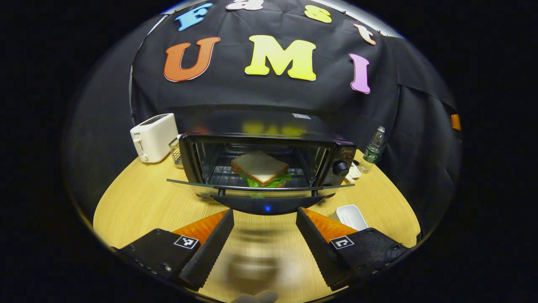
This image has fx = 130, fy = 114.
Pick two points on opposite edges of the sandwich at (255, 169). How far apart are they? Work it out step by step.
Physical size ≈ 12.7 cm
Edges: (231, 169), (287, 169)
Size in the image = 287 - 231 = 56 px
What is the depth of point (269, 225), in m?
0.24
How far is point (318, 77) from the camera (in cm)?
47.6
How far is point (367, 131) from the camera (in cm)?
61.9
